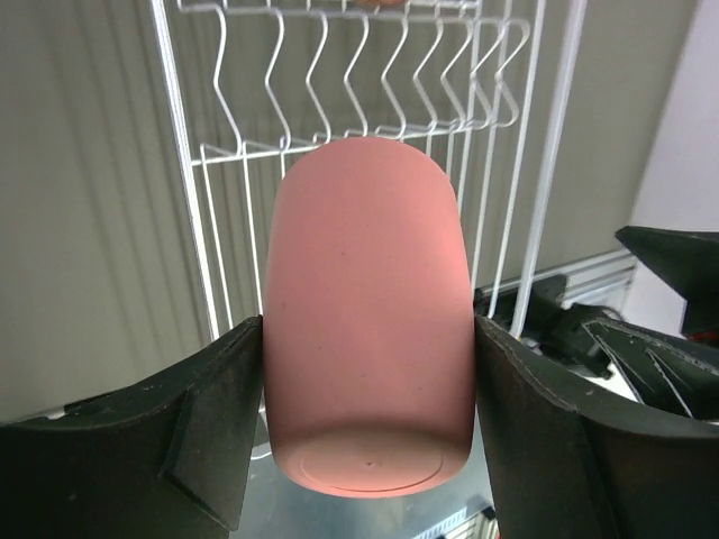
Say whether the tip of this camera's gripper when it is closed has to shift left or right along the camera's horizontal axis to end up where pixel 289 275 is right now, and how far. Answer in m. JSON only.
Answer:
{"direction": "left", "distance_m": 0.023}

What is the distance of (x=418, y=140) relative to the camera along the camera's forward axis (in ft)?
1.45

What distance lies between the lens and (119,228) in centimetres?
33.3

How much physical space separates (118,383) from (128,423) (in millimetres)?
372

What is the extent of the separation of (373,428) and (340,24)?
1.145 feet

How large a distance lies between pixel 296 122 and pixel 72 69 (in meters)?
0.16

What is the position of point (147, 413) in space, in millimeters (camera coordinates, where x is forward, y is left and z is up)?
(72, 36, -24)

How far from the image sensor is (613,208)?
0.69m

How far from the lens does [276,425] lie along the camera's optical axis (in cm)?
11.6

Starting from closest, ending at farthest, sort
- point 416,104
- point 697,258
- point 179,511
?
point 179,511, point 697,258, point 416,104

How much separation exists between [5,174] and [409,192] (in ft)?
0.96

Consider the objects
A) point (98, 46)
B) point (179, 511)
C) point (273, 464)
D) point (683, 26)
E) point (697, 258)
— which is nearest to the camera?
point (179, 511)

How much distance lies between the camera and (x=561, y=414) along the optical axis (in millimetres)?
77

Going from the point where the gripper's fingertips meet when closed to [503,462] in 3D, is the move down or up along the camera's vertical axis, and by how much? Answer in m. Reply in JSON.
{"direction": "down", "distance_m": 0.030}

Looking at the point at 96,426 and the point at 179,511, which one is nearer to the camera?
the point at 96,426

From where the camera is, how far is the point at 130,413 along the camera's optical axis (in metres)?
0.07

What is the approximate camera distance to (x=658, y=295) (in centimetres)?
77.8

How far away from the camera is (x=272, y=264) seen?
0.452 feet

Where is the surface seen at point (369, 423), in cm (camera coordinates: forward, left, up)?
(10.5, -0.1, -3.7)

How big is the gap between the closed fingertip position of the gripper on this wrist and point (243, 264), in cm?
27.2

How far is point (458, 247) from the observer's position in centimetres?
14.2

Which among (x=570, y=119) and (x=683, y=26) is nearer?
(x=570, y=119)

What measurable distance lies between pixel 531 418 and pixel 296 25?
0.35m

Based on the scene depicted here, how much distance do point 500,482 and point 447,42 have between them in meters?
0.41

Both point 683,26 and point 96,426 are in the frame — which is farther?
point 683,26

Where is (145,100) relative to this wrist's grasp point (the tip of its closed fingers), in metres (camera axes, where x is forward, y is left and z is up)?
(0.158, 0.156, 0.139)

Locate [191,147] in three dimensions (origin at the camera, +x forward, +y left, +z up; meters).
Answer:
(0.336, 0.133, 0.094)
